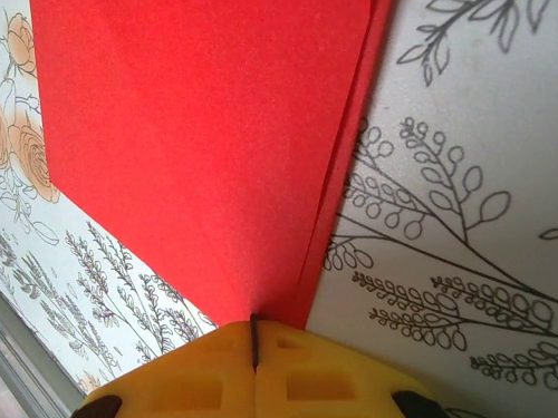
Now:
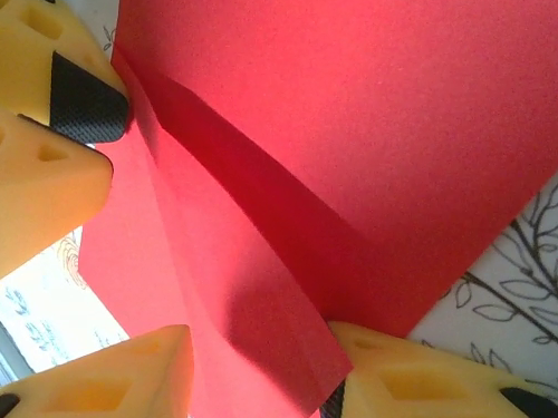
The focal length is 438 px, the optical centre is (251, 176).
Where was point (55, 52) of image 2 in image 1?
out of view
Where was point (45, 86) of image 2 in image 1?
out of view
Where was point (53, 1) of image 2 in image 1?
out of view
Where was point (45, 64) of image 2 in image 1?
out of view
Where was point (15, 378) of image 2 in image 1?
[21, 351]
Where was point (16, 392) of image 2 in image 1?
on the gripper
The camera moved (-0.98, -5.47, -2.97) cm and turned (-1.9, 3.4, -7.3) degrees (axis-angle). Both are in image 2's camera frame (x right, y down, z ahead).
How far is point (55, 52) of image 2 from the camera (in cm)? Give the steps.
Same point in image 1: out of view, so can't triangulate
Estimated depth ≈ 10.3 cm
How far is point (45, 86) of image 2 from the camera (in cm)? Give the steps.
Same point in image 1: out of view, so can't triangulate
Estimated depth ≈ 10.8 cm
